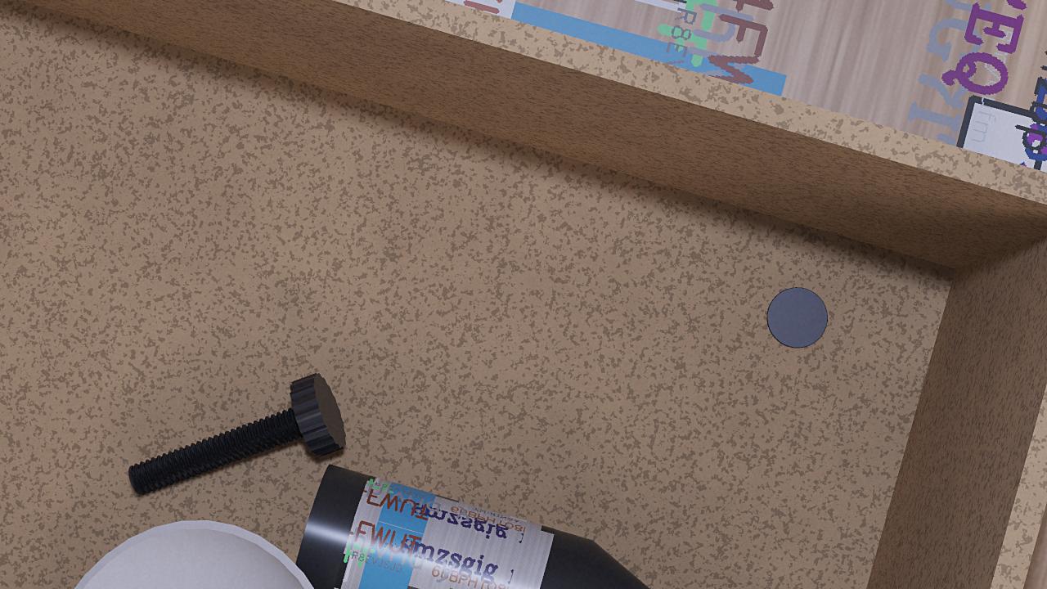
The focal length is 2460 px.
The range from the camera to the coin at column 797, row 317 is 90.0 centimeters.
In the real scene, the spot at pixel column 252, row 411 and the bolt at column 251, row 438 are separated by 2.1 centimeters, point to point.
The spot at pixel column 834, row 464 and the coin at column 797, row 317 are 5.5 centimeters apart.
The 3D distance between the spot at pixel column 374, row 199 and the spot at pixel column 122, row 537 comes to 15.4 centimeters.
